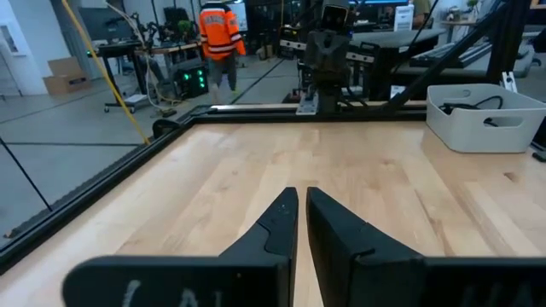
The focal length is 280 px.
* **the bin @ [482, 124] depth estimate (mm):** 451
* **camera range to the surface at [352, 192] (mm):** 410
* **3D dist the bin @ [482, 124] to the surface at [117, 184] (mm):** 631
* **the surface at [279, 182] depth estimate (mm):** 453
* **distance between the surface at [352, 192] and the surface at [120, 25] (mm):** 4691
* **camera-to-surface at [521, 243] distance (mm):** 296
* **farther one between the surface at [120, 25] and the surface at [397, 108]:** surface at [120, 25]
